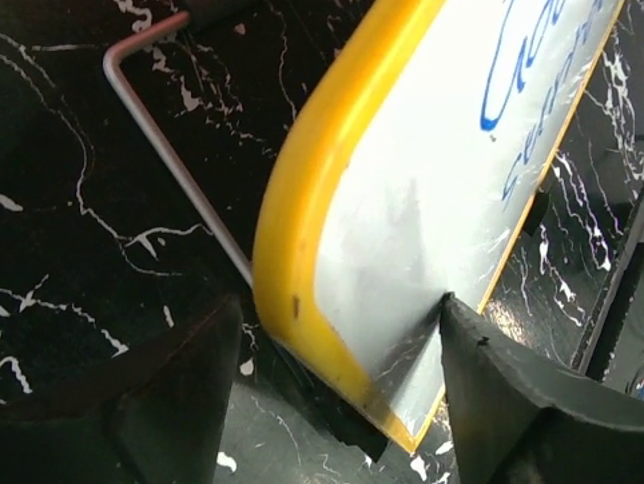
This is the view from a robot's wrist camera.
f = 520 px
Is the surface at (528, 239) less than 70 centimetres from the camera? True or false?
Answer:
True.
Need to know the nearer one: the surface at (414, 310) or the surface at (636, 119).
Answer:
The surface at (414, 310).
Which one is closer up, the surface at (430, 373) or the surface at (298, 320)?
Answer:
The surface at (298, 320).
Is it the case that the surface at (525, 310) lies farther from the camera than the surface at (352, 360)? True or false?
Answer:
True.
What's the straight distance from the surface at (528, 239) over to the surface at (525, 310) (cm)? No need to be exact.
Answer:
4 centimetres.
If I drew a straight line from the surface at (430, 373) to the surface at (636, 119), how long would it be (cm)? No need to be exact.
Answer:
39 centimetres.
